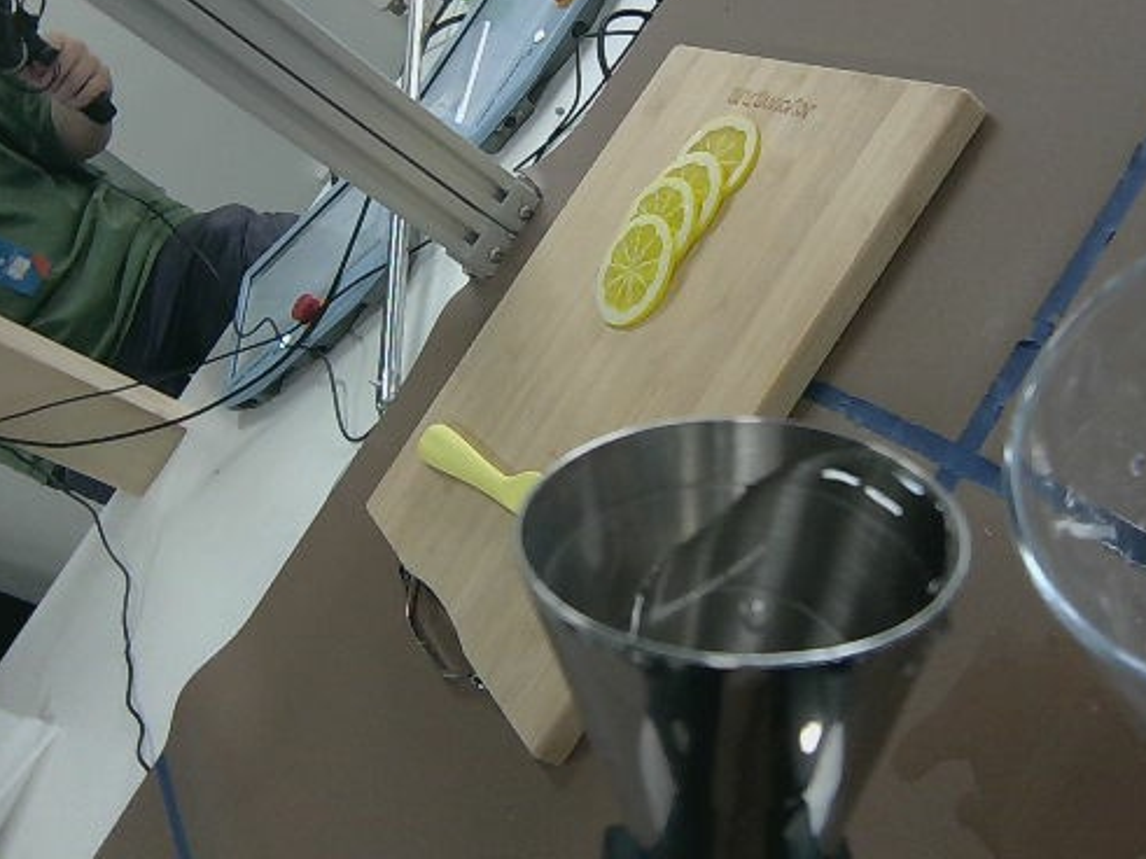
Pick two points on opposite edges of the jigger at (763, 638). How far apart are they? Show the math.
True span ~ 5.3 cm
Edges: (551, 638), (930, 638)
Span in pixels = 930 - 551 = 379 px
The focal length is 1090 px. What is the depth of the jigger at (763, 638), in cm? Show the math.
Distance = focal length * true span / span in pixels = 1090 * 5.3 / 379 = 15.2 cm
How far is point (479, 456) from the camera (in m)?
0.562
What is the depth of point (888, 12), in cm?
54.9
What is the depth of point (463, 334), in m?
0.670
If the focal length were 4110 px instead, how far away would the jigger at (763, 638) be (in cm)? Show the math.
Distance = focal length * true span / span in pixels = 4110 * 5.3 / 379 = 57.5 cm
